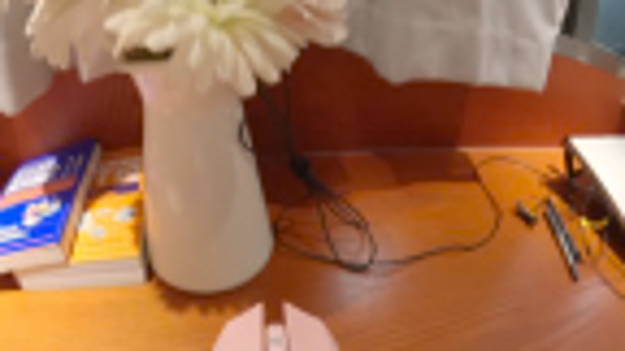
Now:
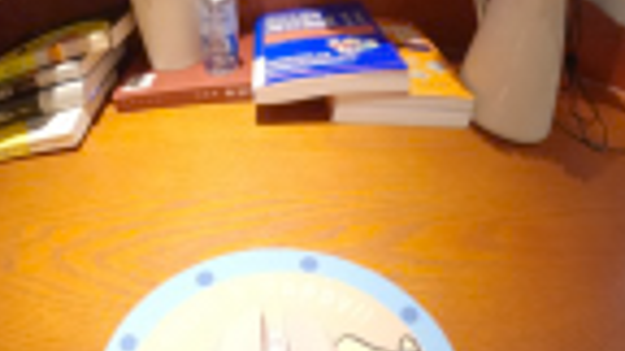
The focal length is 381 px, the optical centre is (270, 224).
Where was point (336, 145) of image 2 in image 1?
[19, 314]
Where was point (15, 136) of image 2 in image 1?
out of view
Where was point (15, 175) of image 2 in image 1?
out of view
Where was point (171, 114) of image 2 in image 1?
out of view
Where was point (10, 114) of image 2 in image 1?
out of view
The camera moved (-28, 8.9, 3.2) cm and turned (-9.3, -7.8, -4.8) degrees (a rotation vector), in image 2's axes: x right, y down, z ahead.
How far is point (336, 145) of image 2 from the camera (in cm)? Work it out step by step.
In image 1: (19, 314)
Lens distortion: too large to triangulate
Depth by eye ~ 33.6 cm
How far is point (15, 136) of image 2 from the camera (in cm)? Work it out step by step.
In image 1: out of view, so can't triangulate
Depth by eye ~ 34.9 cm
